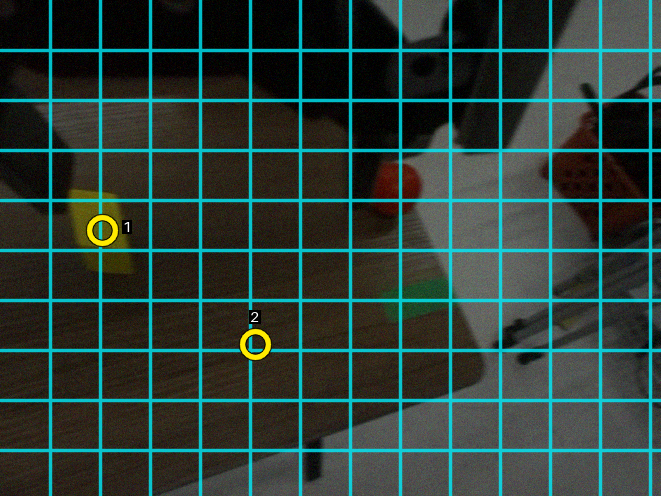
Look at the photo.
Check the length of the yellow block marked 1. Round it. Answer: approx. 5cm
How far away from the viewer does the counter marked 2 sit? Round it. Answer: approx. 34cm
